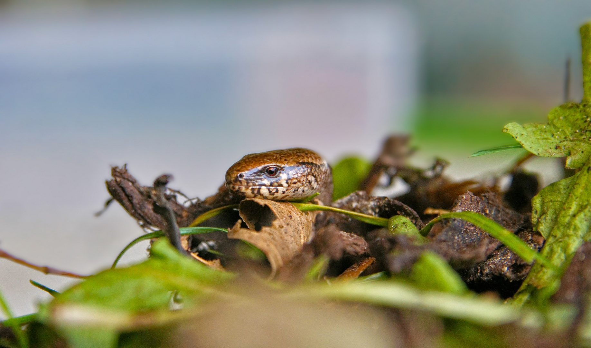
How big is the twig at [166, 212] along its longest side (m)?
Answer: 0.010 m
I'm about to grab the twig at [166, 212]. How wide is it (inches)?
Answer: 0.1 in
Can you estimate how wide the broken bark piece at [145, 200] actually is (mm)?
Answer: 6 mm
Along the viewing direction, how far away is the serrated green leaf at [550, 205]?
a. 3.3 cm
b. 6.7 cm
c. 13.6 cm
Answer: b
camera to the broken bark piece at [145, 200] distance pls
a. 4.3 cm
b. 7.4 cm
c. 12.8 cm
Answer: b
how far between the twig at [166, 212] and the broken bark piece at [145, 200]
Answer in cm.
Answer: 1.5 cm
